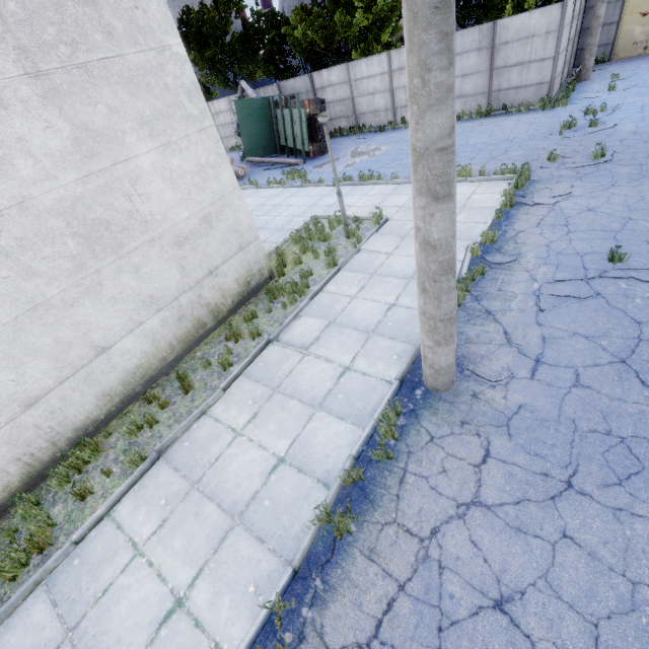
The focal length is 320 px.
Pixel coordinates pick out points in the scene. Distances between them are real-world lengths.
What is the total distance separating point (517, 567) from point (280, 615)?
8.53ft

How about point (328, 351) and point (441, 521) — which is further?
point (328, 351)

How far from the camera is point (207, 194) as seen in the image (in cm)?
720

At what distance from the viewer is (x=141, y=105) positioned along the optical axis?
229 inches

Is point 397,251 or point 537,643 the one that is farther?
point 397,251

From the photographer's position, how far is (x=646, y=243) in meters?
6.74

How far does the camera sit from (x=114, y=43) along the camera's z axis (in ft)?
17.5

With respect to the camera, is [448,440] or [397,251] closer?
[448,440]

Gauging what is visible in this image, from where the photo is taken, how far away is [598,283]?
6219mm

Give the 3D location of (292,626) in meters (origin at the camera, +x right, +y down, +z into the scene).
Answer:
(-0.35, 3.26, 3.51)

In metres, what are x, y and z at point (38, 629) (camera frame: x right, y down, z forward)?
(-3.60, 3.83, 4.07)

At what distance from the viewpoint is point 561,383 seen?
4867 mm

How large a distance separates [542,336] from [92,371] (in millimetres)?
8158

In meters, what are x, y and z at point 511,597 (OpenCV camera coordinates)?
(1.89, 2.76, 3.27)

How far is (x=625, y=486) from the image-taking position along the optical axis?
147 inches

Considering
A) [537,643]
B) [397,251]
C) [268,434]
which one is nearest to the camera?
[537,643]

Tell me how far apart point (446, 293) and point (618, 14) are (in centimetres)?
2724

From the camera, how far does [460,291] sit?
645 cm

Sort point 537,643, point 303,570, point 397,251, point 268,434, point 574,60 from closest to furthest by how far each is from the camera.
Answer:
1. point 537,643
2. point 303,570
3. point 268,434
4. point 397,251
5. point 574,60

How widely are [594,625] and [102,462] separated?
7.07 meters

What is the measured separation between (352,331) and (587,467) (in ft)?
13.8

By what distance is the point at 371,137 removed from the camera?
1984cm

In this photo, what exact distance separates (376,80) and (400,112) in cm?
226
